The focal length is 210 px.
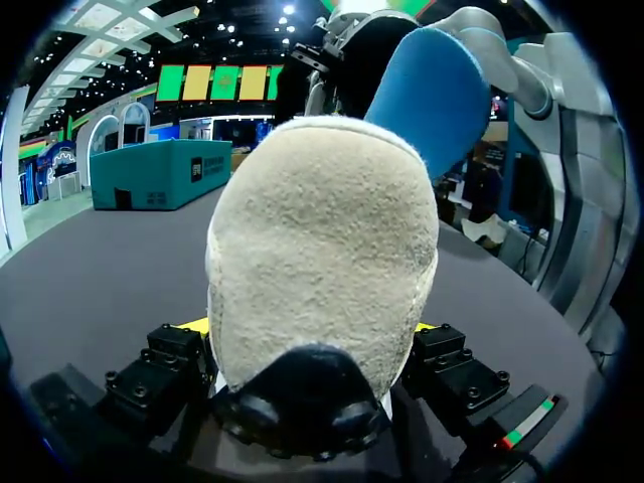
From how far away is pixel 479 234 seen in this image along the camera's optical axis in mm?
1599

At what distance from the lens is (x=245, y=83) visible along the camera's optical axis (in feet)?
12.222

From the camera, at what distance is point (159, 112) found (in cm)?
340.7

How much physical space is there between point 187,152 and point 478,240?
7.060 feet

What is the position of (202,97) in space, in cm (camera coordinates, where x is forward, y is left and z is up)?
(360.3, 261.0, 334.7)

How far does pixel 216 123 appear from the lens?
12.658 feet

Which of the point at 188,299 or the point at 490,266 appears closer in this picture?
the point at 188,299

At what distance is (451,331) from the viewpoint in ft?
0.222

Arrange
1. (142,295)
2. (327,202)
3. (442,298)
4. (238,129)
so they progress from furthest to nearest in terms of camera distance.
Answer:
(238,129) → (442,298) → (142,295) → (327,202)

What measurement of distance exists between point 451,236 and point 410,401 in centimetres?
36.9

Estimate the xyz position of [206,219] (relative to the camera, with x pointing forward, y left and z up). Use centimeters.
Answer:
(31.9, 17.9, 3.5)

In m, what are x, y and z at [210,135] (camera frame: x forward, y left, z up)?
(3.971, 2.350, 2.384)

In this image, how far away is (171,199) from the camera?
0.337 metres

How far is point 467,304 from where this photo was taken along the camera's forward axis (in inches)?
6.67

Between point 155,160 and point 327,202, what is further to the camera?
point 155,160

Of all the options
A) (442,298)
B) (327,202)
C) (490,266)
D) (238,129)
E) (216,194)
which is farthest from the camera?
(238,129)

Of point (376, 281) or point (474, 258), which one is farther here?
point (474, 258)

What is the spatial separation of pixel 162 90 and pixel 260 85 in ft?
8.186

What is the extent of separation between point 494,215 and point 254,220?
255.1 centimetres

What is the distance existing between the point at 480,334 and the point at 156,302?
0.275 meters

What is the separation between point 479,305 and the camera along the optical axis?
166mm

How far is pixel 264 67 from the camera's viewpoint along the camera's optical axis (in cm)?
364.0

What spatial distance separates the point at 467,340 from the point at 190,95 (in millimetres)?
5731
